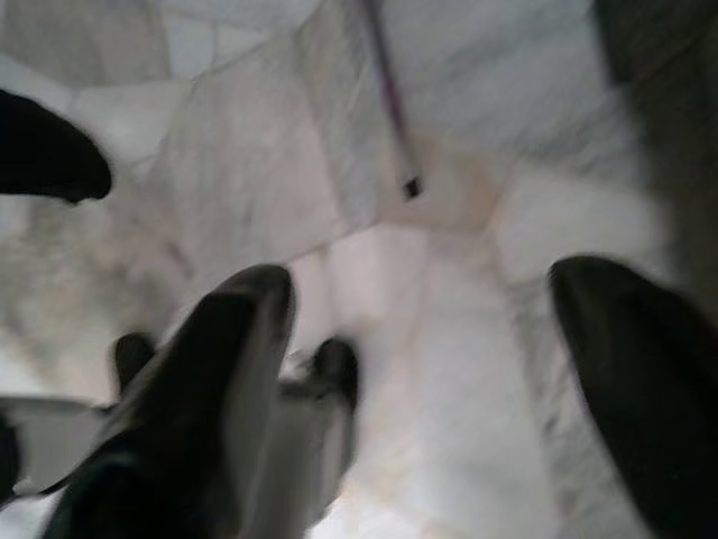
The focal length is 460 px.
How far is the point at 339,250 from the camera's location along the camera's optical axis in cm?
61.9

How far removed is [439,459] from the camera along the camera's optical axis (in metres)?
0.620

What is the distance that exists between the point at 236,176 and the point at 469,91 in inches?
13.16

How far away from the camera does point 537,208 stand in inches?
23.39

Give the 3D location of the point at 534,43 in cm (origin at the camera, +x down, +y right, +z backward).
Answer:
(-28.9, 22.5, -58.9)

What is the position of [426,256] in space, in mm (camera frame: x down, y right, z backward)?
(-12, 88, -609)

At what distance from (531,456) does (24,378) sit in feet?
2.392

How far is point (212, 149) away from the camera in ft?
2.075

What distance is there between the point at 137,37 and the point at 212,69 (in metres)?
0.120

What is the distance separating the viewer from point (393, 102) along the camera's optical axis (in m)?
0.605

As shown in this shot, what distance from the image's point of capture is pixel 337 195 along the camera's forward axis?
2.026ft

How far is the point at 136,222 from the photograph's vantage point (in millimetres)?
643

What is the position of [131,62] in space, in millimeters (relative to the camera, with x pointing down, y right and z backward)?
(-287, -324, -639)

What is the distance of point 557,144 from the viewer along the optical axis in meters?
0.590

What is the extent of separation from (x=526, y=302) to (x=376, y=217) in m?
0.228

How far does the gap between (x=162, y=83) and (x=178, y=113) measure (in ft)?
0.163

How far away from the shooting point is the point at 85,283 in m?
0.650
